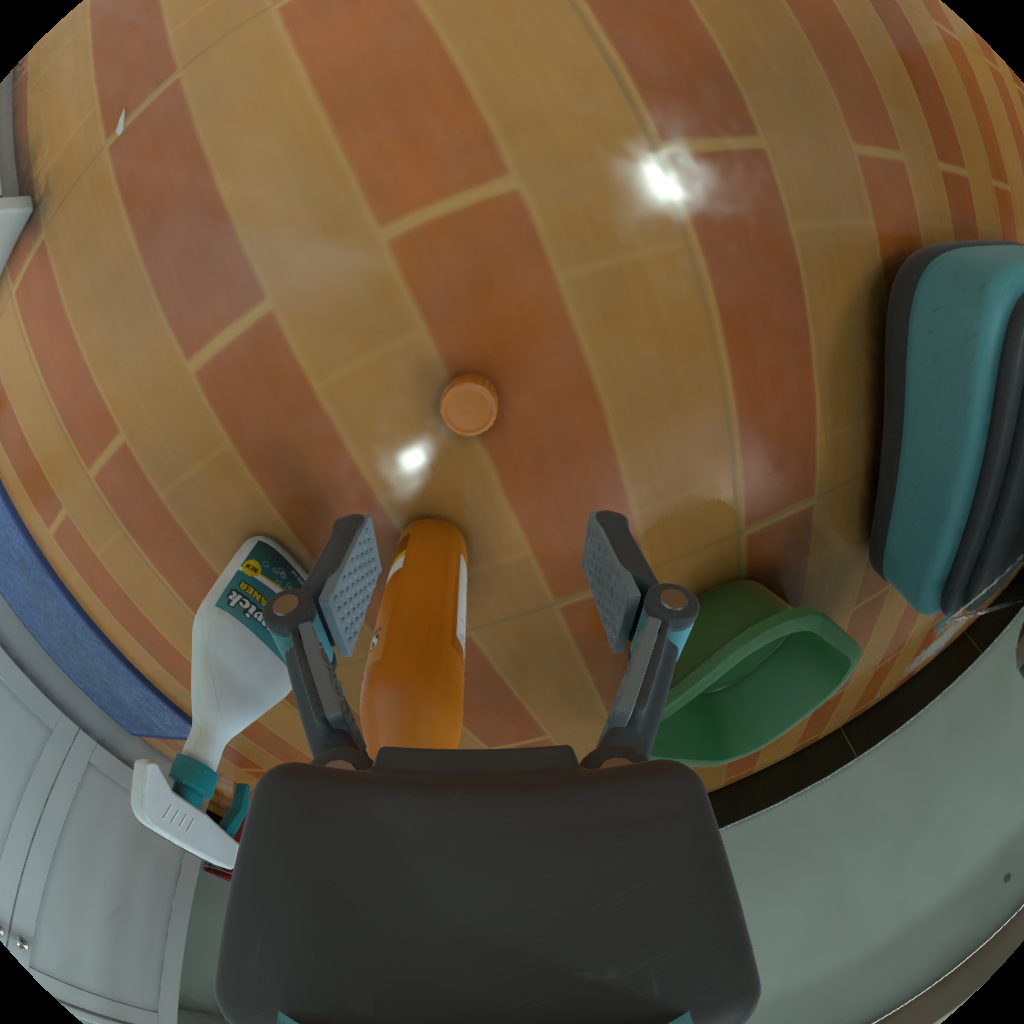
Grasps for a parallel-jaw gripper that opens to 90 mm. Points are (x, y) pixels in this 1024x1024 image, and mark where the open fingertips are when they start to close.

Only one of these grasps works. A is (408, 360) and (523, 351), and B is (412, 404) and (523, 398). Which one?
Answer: B

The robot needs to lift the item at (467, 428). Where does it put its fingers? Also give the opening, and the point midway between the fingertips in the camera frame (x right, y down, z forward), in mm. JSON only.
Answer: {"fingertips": [[426, 396], [509, 407]], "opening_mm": 59, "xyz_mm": [-31, -77, 273]}

